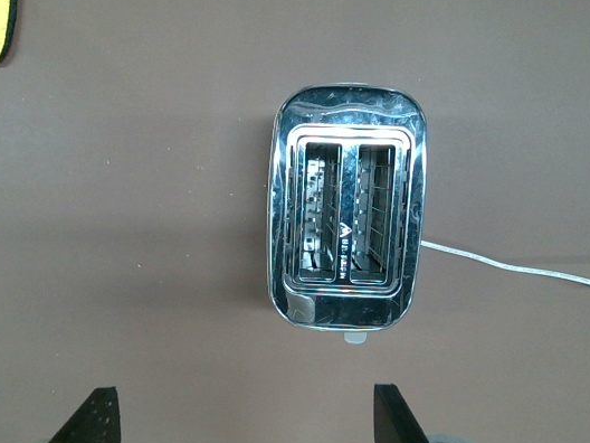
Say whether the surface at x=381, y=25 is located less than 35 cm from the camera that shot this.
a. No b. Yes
a
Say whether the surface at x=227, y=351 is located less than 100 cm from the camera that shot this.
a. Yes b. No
a
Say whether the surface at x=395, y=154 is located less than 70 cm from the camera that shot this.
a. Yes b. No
a
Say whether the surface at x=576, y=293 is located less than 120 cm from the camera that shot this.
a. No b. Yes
b
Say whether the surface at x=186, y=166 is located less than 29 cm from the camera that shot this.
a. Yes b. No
b
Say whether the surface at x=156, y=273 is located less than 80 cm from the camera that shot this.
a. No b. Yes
b
